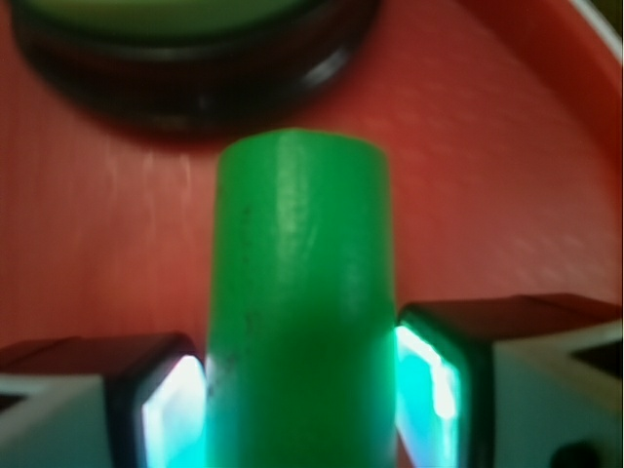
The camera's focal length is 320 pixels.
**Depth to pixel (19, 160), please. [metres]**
Depth: 0.095 metres.

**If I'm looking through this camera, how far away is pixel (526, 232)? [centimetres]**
Close to 10.0 centimetres.

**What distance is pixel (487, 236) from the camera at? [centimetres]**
It's about 9.9 centimetres away.

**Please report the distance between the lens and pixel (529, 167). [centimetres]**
It's about 10.2 centimetres away.

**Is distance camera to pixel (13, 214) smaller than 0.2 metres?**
Yep

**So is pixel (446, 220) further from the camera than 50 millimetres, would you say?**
Yep

